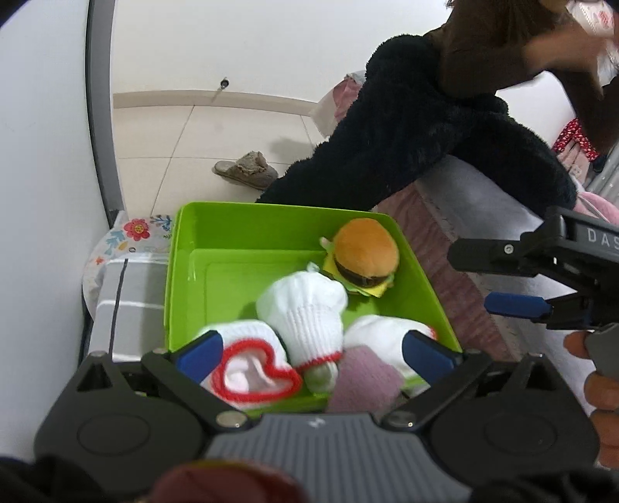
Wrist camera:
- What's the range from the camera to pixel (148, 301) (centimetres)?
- Around 24.1 centimetres.
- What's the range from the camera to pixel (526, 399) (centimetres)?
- Around 6.0 centimetres.
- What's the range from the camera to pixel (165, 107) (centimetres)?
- Around 113.7 centimetres.
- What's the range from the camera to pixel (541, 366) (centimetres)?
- Around 7.5 centimetres.
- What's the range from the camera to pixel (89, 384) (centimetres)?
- Around 6.9 centimetres.
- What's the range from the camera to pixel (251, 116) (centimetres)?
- Around 125.2 centimetres.
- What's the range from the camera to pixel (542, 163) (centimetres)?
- Pixel (542, 163) sits about 36.8 centimetres away.
